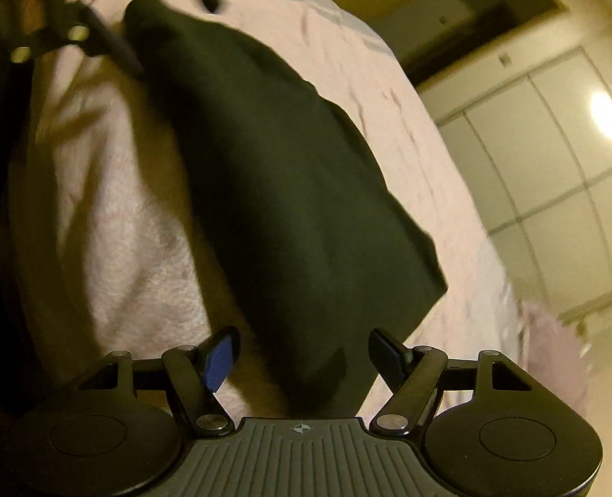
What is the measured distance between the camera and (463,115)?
1859 mm

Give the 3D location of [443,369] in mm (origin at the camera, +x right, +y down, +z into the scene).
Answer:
(42, 37, 82)

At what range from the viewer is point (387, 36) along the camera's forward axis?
8.120ft

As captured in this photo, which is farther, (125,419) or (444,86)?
(444,86)

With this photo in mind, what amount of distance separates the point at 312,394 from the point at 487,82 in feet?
7.86

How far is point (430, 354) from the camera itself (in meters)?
0.09

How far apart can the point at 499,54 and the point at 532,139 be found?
678 mm

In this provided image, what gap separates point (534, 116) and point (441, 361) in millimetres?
2393

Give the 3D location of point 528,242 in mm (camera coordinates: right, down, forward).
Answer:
(1607, -62, 1788)

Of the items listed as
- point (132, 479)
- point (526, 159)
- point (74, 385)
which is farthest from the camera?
point (526, 159)

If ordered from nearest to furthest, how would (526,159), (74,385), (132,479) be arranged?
(132,479) → (74,385) → (526,159)

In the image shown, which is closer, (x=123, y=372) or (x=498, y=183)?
(x=123, y=372)

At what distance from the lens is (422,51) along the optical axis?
237.1 cm

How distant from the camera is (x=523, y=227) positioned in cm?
179.1

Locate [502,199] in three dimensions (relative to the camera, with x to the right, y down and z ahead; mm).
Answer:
(1410, -362, 1850)

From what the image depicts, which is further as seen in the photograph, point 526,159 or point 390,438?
point 526,159

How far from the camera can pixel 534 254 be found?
1771 mm

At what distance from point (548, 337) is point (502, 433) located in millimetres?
1258

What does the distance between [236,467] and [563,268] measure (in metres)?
2.49

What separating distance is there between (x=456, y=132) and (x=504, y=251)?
36.75 inches

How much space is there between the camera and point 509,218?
1.84 metres

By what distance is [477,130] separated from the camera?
6.028 feet

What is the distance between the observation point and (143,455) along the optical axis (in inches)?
1.61
